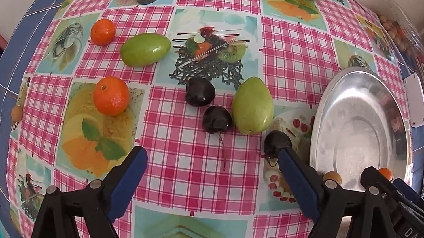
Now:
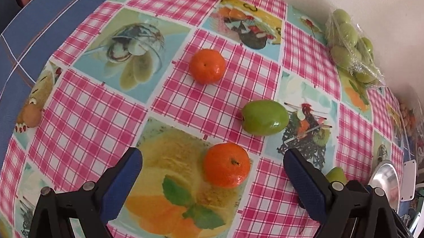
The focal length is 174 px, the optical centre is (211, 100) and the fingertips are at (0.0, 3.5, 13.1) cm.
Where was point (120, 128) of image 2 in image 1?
[59, 96]
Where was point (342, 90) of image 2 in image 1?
[264, 4]
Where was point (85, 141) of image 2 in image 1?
[44, 114]
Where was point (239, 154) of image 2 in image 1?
[109, 81]
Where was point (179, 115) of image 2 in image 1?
[89, 73]
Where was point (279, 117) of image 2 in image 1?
[149, 43]
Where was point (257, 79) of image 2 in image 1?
[149, 24]
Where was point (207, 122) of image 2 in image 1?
[107, 71]
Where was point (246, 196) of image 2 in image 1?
[141, 124]
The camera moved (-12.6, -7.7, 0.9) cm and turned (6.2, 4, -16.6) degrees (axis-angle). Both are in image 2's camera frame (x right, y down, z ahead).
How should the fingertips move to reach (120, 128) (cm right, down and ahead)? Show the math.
Same point in image 1: (59, 96)
Lens distortion: too large to triangulate
Depth by eye ≈ 15.2 cm
Right of the camera ≈ -8.9 cm
Down from the camera ≈ 2.7 cm
Offset = (right, down, depth) − fingertips = (-8.9, 2.7, 15.2) − (0.0, 3.5, 13.1) = (-8.9, -0.8, 2.1) cm
Would closing now pinch that exact spot? no
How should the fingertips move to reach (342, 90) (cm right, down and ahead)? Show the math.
Same point in image 1: (264, 4)
Lens distortion: too large to triangulate
Depth by eye ≈ 24.2 cm
Right of the camera ≈ 22.8 cm
Down from the camera ≈ -1.8 cm
Offset = (right, down, depth) − fingertips = (22.8, -1.8, 24.2) − (0.0, 3.5, 13.1) = (22.8, -5.3, 11.1) cm
Would closing now pinch that exact spot? no
